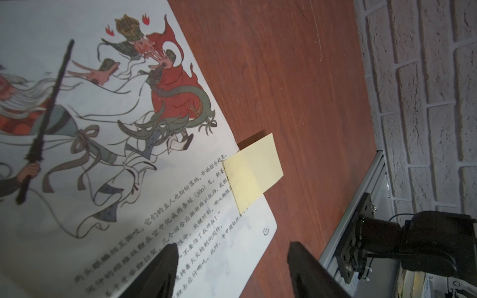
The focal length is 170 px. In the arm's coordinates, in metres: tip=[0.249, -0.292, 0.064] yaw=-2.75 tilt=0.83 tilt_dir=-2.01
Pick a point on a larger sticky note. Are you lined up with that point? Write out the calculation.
Larger sticky note: at (254, 171)
Going straight down, the gripper lands at: (195, 219)
Error right in the image ≈ 0.066 m
Error up in the image ≈ 0.034 m
Image right, in the arm's axes = (cos(yaw), sin(yaw)) = (cos(-2.75), sin(-2.75)) = (-0.924, -0.382)
Image up, in the arm's axes = (-sin(yaw), cos(yaw)) = (0.382, -0.924)
Move = error right × image right + error up × image up = 0.066 × (-0.924, -0.382) + 0.034 × (0.382, -0.924) = (-0.048, -0.057) m
New position = tip + move = (0.249, -0.292) + (-0.048, -0.057) = (0.201, -0.349) m
Distance to move = √((-0.048)² + (-0.057)²) = 0.075 m
Lined up (within 0.02 m)? 0.075 ≥ 0.02, so no
